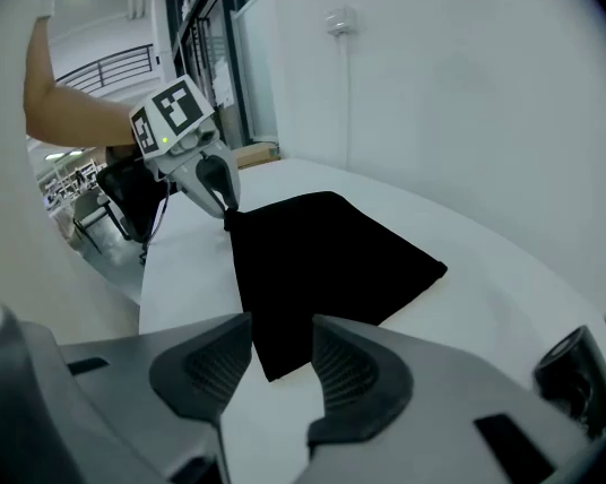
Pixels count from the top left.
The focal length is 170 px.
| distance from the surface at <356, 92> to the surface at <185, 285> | 66.4 cm |
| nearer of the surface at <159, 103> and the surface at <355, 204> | the surface at <159, 103> |
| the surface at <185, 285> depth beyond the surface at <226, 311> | 2.9 cm |
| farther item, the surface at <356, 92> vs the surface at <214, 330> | the surface at <356, 92> |
